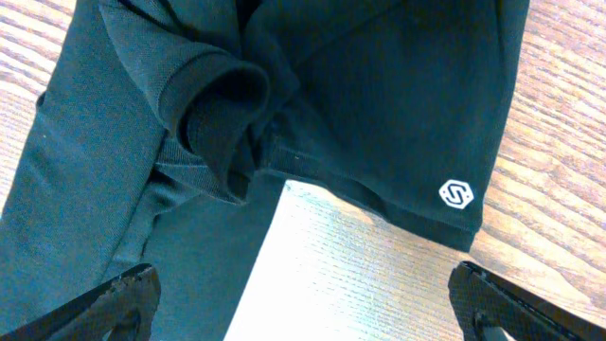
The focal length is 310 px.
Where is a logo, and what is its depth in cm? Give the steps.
Position in the image: (455, 189)
Opposite edges: (445, 182), (467, 204)
Span in the image = √((467 − 445)² + (204 − 182)²) = 31 px
Physical span ≈ 1.9 cm
Depth = focal length × physical span / span in the image = 310 × 1.9 / 31 = 19.0 cm
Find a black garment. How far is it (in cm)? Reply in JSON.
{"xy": [215, 98], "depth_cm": 12.3}
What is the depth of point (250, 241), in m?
0.198
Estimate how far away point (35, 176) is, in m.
0.168
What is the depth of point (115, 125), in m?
0.155
